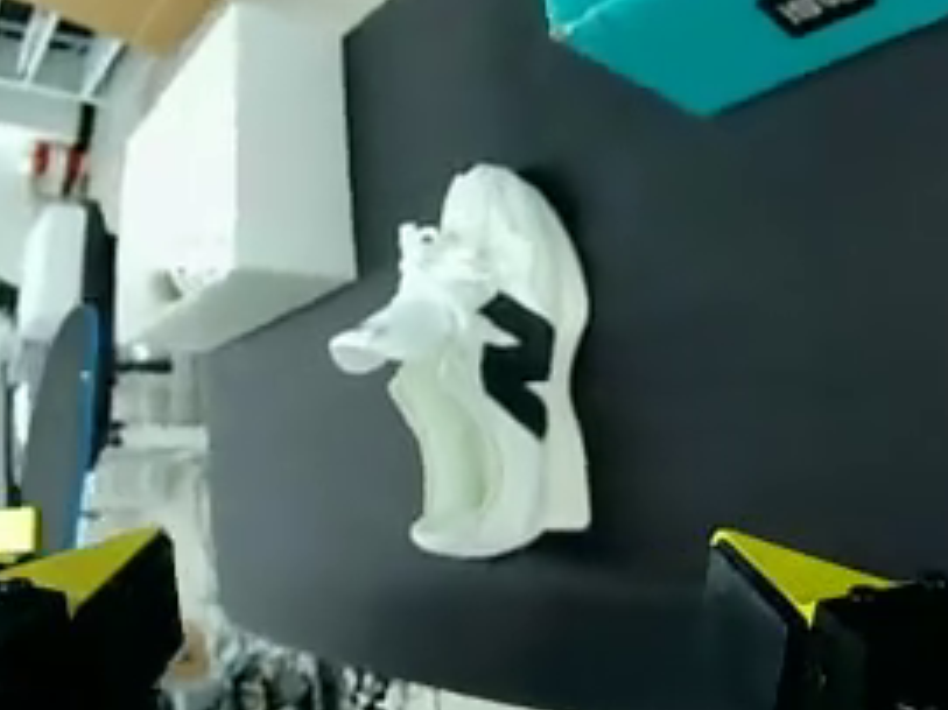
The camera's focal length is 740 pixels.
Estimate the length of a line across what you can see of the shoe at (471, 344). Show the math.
True span ~ 24.7 cm
Edge pixels: (420, 226), (554, 534)
Span in pixels = sqrt((554 - 420)**2 + (534 - 226)**2) = 336 px
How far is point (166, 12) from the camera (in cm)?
339.0
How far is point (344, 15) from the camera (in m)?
2.355
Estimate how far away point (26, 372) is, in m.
2.201
